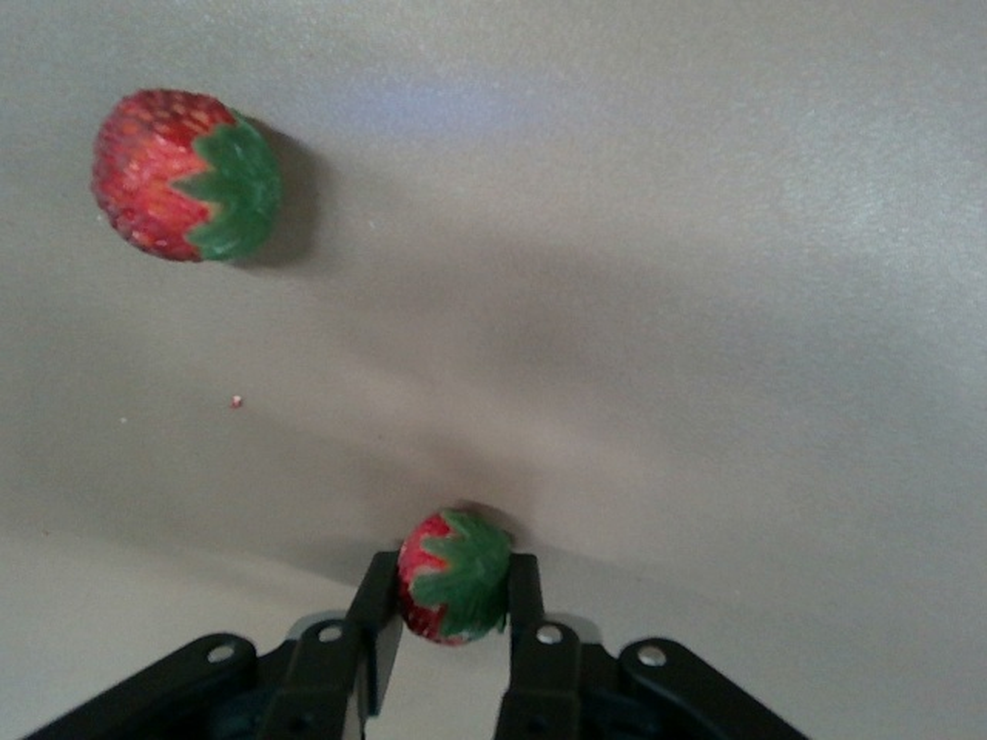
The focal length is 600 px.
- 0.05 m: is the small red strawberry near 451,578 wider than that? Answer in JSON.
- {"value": false}
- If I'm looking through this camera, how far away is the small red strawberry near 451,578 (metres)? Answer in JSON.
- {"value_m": 0.14}
